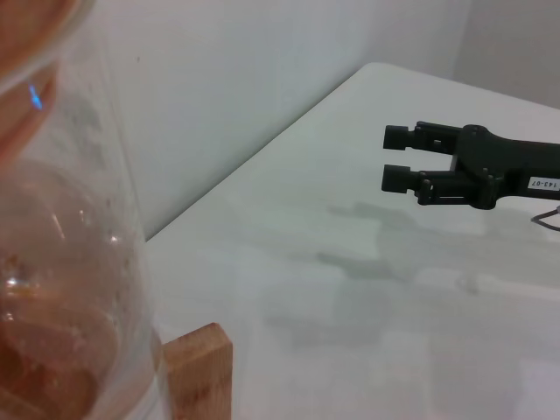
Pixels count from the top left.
foreground pick, pixel <162, 86> vs pixel <370, 17>: pixel <162, 86>
estimated depth of pixel <270, 221> (centimeters): 50.5
pixel <500, 16> vs pixel <538, 192> closest: pixel <538, 192>
straight-line distance pixel <267, 294> to pixel <533, 83> (centimeters): 90.6
pixel <370, 17> distance from pixel <538, 192> (centimeters): 42.1
